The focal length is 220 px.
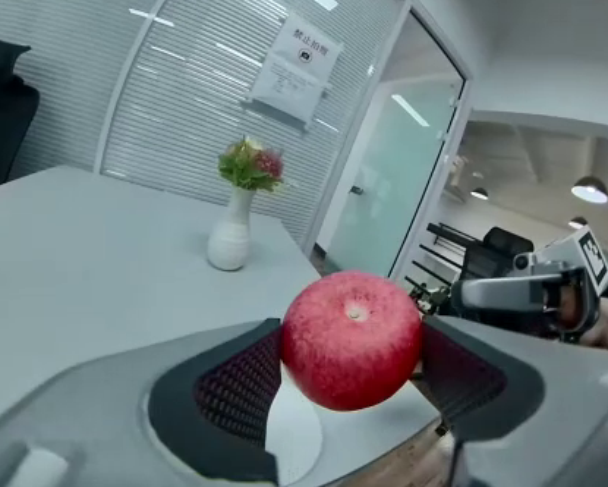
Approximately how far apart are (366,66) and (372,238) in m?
1.537

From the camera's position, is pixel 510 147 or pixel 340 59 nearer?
pixel 340 59

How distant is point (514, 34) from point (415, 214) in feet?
7.305

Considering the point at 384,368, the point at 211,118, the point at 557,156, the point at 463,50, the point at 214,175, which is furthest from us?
the point at 557,156

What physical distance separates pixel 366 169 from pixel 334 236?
35.01 inches

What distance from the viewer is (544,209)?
2.795m

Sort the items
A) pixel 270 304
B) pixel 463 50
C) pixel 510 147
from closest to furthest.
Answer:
pixel 270 304, pixel 463 50, pixel 510 147

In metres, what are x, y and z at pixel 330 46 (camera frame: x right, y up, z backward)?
(0.083, 1.009, -0.877)

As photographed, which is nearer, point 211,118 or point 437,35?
point 211,118

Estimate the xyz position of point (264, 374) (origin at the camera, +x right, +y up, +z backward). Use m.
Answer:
(-0.017, -0.050, -0.082)

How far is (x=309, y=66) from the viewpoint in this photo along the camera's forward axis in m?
0.901

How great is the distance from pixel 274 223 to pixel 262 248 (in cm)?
30.4

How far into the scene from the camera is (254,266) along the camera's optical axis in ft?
2.046

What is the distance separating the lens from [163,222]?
66.2 cm

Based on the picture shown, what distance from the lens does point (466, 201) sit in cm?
441.3

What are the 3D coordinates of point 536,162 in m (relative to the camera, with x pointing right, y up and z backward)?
(4.272, 1.422, -2.495)

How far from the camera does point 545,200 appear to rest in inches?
108.67

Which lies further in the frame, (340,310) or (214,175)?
(214,175)

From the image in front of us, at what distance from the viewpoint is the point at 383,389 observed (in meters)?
0.077

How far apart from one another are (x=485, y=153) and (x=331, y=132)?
13.904 ft

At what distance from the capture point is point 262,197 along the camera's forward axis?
1.129 m

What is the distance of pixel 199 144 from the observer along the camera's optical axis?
3.000 ft

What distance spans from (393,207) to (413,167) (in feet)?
1.395
